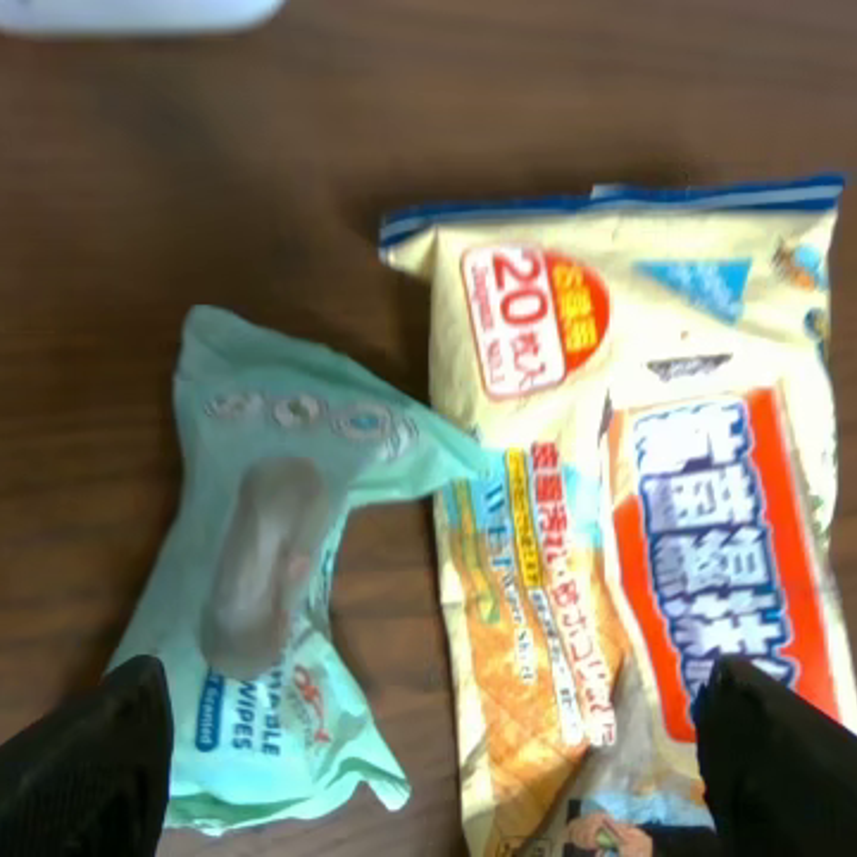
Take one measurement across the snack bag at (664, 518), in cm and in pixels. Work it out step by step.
Actual size ≈ 9.6 cm
Edge pixels: (437, 530), (832, 510)
Size in pixels = √((832 - 437)² + (530 - 510)²) = 396 px
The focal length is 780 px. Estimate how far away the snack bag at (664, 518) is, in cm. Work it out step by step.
Distance = focal length · actual size / size in pixels = 780 · 9.6 / 396 = 18.9 cm
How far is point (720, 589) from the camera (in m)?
0.173
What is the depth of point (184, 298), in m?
0.211
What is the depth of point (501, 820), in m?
0.198
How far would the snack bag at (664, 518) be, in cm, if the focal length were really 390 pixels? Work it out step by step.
Distance = focal length · actual size / size in pixels = 390 · 9.6 / 396 = 9.5 cm
